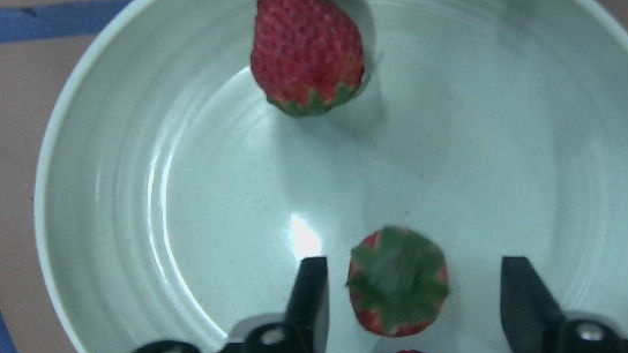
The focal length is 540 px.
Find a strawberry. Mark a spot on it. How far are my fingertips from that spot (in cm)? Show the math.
Where the fingertips would meet: pixel (416, 285), depth ≈ 15.9 cm
Strawberry: pixel (307, 45), depth ≈ 13.9 cm
Ahead = object depth − fingertip depth = 13.9 − 15.9 = -2.0 cm
Right of the fingertips ≈ -2.9 cm
Down from the fingertips ≈ -6.7 cm
Distance = √(ahead² + right² + down²) = √((-2.0)² + (-2.9)² + (-6.7)²) = 7.6 cm
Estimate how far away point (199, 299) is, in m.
0.189
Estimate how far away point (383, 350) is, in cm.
19.9
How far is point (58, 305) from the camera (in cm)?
16.5
